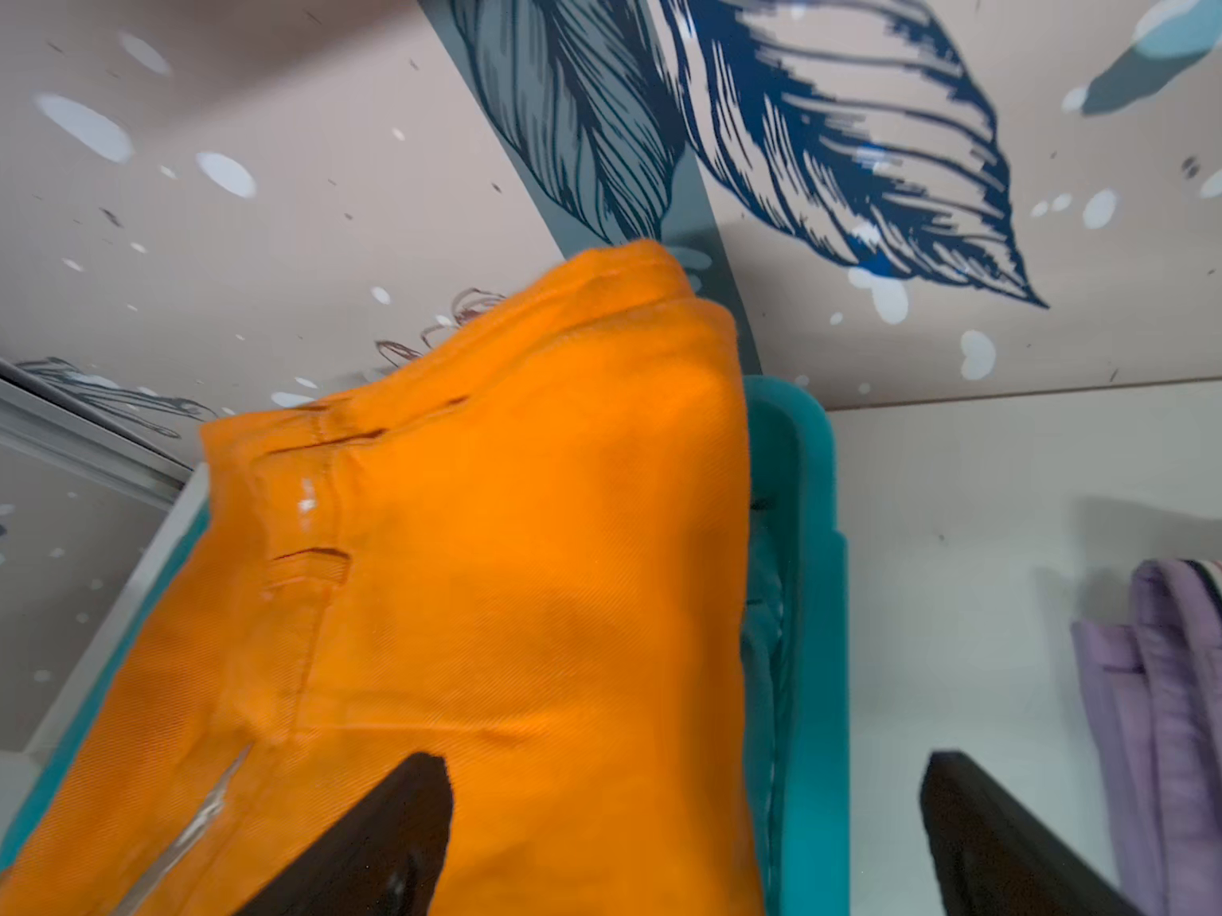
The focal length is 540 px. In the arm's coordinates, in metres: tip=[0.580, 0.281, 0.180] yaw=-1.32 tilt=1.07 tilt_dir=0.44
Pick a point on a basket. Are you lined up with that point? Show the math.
Basket: at (808, 578)
Spot straight below the gripper: (767, 808)
Gap right in the picture ≈ 0.021 m
Gap up in the picture ≈ 0.061 m
Picture right, in the arm's axes = (cos(yaw), sin(yaw)) = (cos(-1.32), sin(-1.32)) = (0.248, -0.969)
Picture up, in the arm's axes = (-sin(yaw), cos(yaw)) = (0.969, 0.248)
Move = gap right · picture right + gap up · picture up = 0.021 · (0.248, -0.969) + 0.061 · (0.969, 0.248) = (0.064, -0.005) m
Goal = tip + move = (0.580, 0.281) + (0.064, -0.005) = (0.644, 0.276) m
Distance to move = √(0.064² + (-0.005)²) = 0.064 m
Lined up (within 0.02 m)? 0.064 ≥ 0.02, so no
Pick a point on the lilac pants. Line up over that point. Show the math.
Lilac pants: at (1172, 785)
Spot straight below the gripper: (767, 808)
Gap right in the picture ≈ 0.122 m
Gap up in the picture ≈ 0.009 m
Picture right, in the arm's axes = (cos(yaw), sin(yaw)) = (cos(-1.32), sin(-1.32)) = (0.248, -0.969)
Picture up, in the arm's axes = (-sin(yaw), cos(yaw)) = (0.969, 0.248)
Move = gap right · picture right + gap up · picture up = 0.122 · (0.248, -0.969) + 0.009 · (0.969, 0.248) = (0.039, -0.116) m
Goal = tip + move = (0.580, 0.281) + (0.039, -0.116) = (0.619, 0.165) m
Distance to move = √(0.039² + (-0.116)²) = 0.122 m
Already lined up (within 0.02 m)? 0.122 ≥ 0.02, so no
